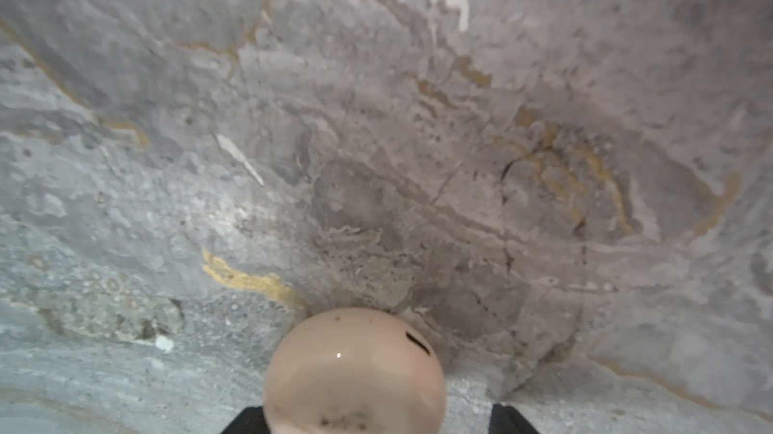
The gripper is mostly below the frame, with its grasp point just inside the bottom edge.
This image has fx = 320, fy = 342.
| lens-to-pale pink puck-like earphone case at (355, 389) distance | 0.08 m |
